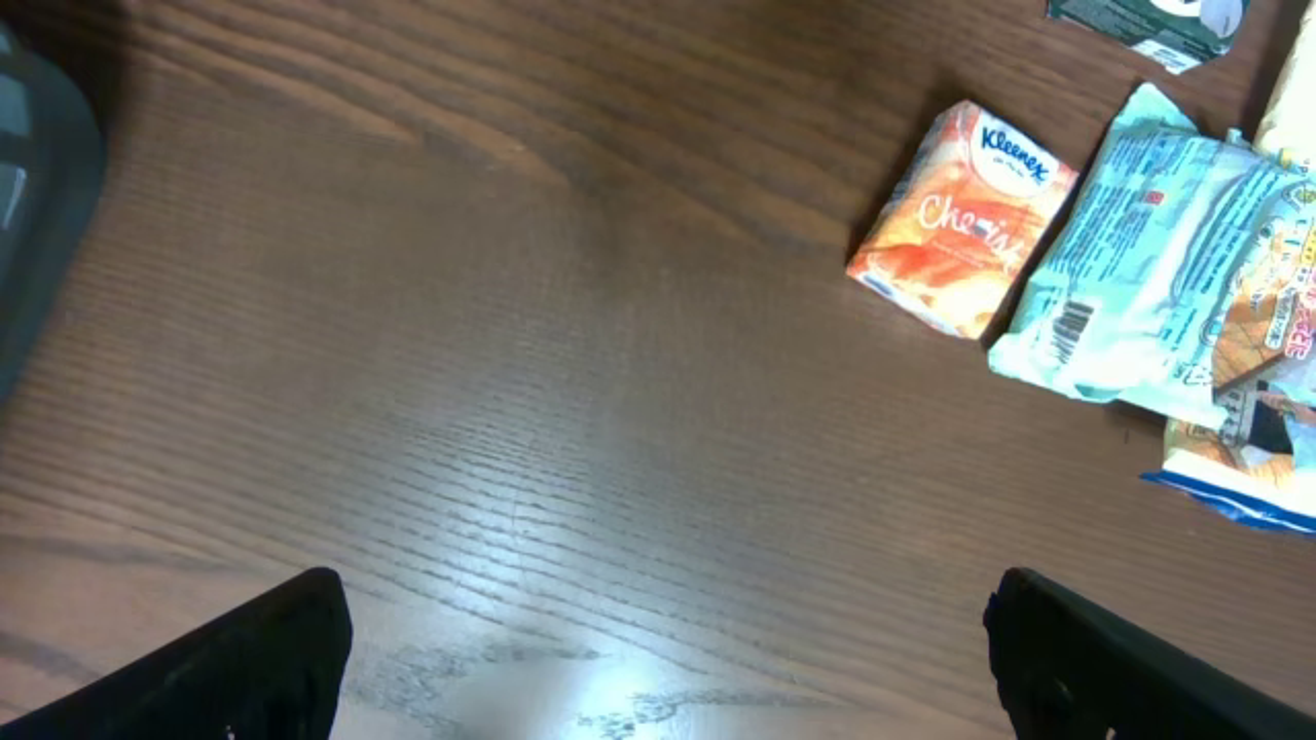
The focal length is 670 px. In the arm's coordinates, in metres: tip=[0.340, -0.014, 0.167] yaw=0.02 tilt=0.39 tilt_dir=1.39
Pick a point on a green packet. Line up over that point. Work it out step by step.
Green packet: pixel (1117, 325)
Where the gripper would land: (625, 424)
Gap right in the image ≈ 0.179 m
Gap up in the image ≈ 0.041 m
Image right, in the arm's axes = (cos(yaw), sin(yaw)) = (cos(0.02), sin(0.02)) = (1.000, 0.020)
Image up, in the arm's axes = (-sin(yaw), cos(yaw)) = (-0.020, 1.000)
Move = gap right × image right + gap up × image up = 0.179 × (1.000, 0.020) + 0.041 × (-0.020, 1.000) = (0.178, 0.045) m
Goal = tip + move = (0.340, -0.014) + (0.178, 0.045) = (0.518, 0.031) m
Distance to move = √(0.178² + 0.045²) = 0.184 m
Lined up before moving (within 0.02 m)? 0.184 ≥ 0.02, so no
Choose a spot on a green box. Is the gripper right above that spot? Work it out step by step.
Green box: pixel (1181, 31)
Where the gripper would land: (625, 424)
Gap right in the image ≈ 0.208 m
Gap up in the image ≈ 0.152 m
Image right, in the arm's axes = (cos(yaw), sin(yaw)) = (cos(0.02), sin(0.02)) = (1.000, 0.020)
Image up, in the arm's axes = (-sin(yaw), cos(yaw)) = (-0.020, 1.000)
Move = gap right × image right + gap up × image up = 0.208 × (1.000, 0.020) + 0.152 × (-0.020, 1.000) = (0.205, 0.156) m
Goal = tip + move = (0.340, -0.014) + (0.205, 0.156) = (0.545, 0.142) m
Distance to move = √(0.205² + 0.156²) = 0.258 m
Lined up (within 0.02 m)? 0.258 ≥ 0.02, so no
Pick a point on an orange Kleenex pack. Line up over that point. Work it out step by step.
Orange Kleenex pack: pixel (983, 188)
Where the gripper would land: (625, 424)
Gap right in the image ≈ 0.128 m
Gap up in the image ≈ 0.090 m
Image right, in the arm's axes = (cos(yaw), sin(yaw)) = (cos(0.02), sin(0.02)) = (1.000, 0.020)
Image up, in the arm's axes = (-sin(yaw), cos(yaw)) = (-0.020, 1.000)
Move = gap right × image right + gap up × image up = 0.128 × (1.000, 0.020) + 0.090 × (-0.020, 1.000) = (0.126, 0.093) m
Goal = tip + move = (0.340, -0.014) + (0.126, 0.093) = (0.466, 0.079) m
Distance to move = √(0.126² + 0.093²) = 0.157 m
Lined up before moving (within 0.02 m)? 0.157 ≥ 0.02, so no
